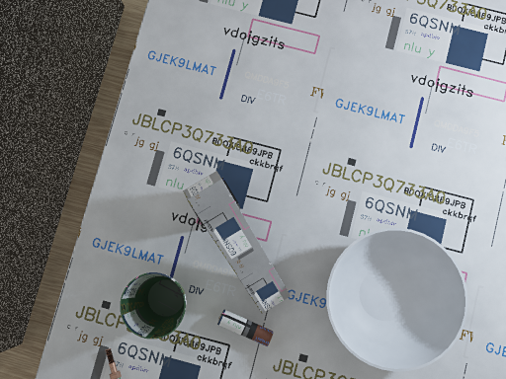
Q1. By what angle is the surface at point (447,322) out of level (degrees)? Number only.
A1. 64

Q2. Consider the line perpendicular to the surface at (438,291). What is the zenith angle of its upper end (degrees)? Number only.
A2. 47

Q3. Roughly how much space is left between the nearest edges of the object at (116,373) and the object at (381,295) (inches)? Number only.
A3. 10.9

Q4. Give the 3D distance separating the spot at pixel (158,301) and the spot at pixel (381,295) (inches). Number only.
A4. 11.5

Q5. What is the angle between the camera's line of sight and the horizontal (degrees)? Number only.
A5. 84

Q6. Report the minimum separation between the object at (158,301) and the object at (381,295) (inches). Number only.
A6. 6.6

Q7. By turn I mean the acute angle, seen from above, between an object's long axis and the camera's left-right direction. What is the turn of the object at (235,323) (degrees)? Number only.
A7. 24

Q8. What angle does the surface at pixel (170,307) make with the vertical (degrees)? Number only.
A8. 90

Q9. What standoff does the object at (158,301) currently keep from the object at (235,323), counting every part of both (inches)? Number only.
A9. 1.8

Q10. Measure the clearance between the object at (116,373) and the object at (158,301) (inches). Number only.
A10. 2.7

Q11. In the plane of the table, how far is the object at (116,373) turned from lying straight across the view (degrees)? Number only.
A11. 72

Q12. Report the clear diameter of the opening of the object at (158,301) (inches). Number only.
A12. 2.8

